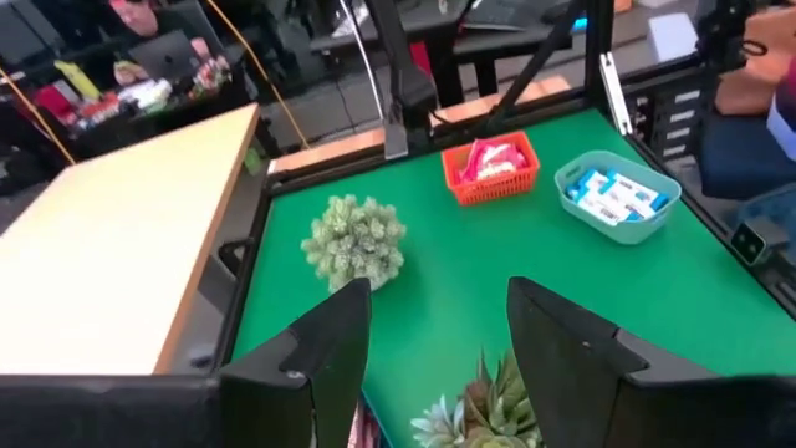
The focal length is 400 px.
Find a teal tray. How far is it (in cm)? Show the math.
Location: (628, 232)
Edges: (561, 168), (664, 220)
Apparent size = sqrt((664 - 561)^2 + (220 - 168)^2) = 115 px
Physical size: about 15.9 cm
Depth = focal length * physical size / apparent size = 400 * 15.9 / 115 = 55.3 cm
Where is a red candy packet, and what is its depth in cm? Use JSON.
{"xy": [495, 157], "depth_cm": 69.5}
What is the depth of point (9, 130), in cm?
194.3
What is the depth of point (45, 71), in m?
2.282
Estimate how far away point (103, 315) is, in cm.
75.7
